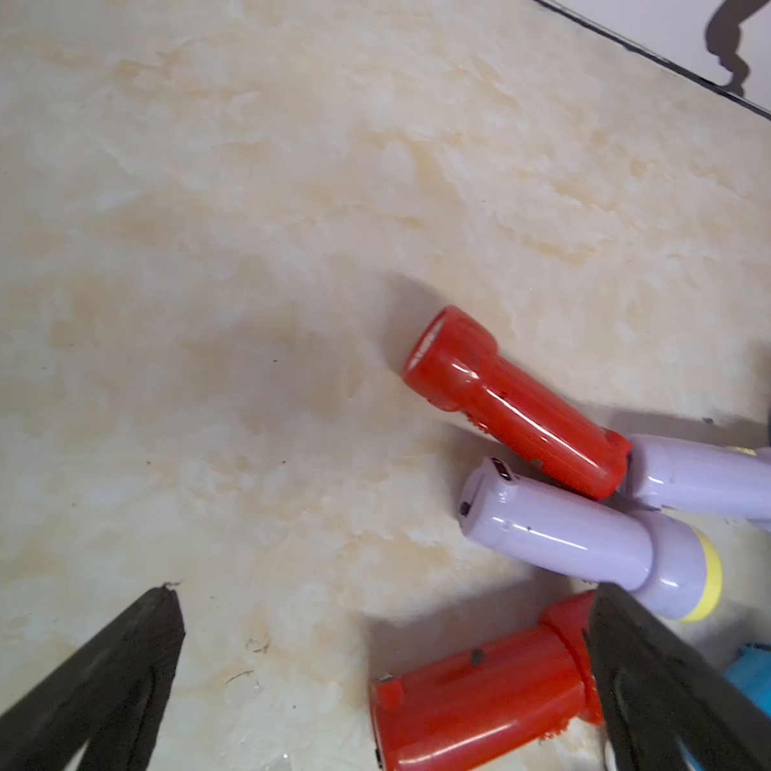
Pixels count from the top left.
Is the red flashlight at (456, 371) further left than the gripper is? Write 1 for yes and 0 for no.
0
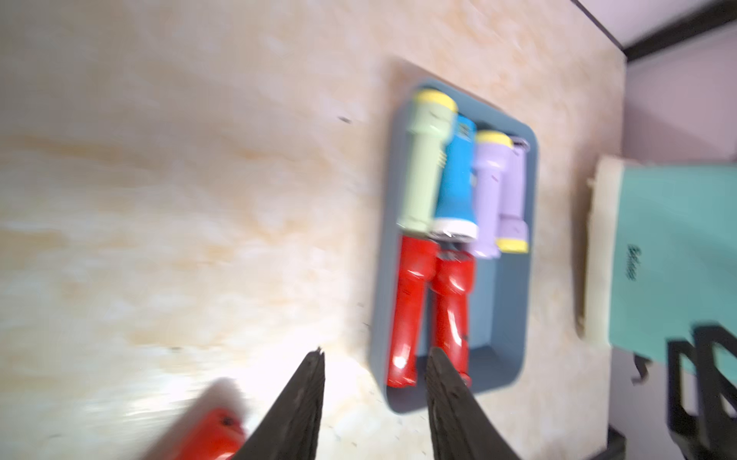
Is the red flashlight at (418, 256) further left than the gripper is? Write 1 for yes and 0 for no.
0
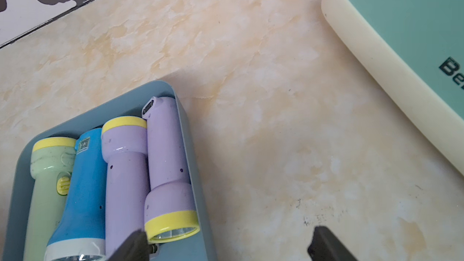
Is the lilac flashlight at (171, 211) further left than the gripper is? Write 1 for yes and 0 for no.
1
